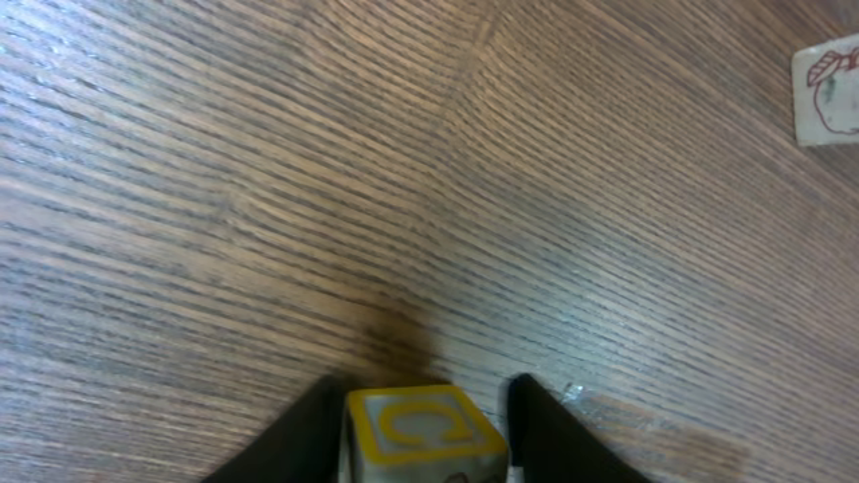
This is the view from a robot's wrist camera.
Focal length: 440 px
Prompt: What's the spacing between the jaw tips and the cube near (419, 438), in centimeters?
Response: 1.2 centimeters.

